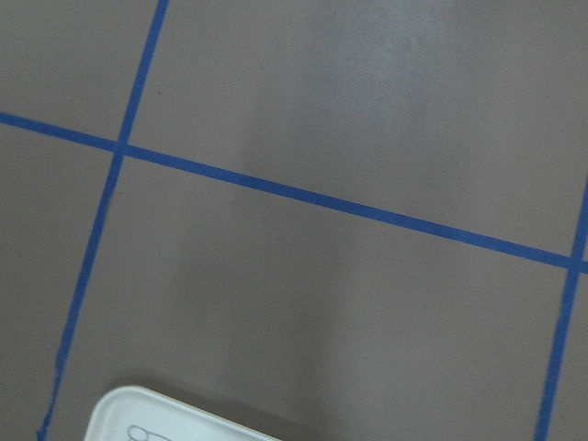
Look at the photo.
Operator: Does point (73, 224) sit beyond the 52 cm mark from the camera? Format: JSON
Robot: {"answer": false}
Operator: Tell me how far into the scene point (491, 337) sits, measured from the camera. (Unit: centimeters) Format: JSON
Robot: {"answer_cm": 34.9}
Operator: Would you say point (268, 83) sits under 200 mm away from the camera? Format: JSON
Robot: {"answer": false}
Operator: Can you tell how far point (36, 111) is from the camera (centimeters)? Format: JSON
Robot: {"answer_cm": 39.2}
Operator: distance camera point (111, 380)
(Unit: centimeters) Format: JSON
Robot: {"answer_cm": 36.8}
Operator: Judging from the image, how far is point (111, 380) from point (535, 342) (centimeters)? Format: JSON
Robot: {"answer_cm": 35.9}
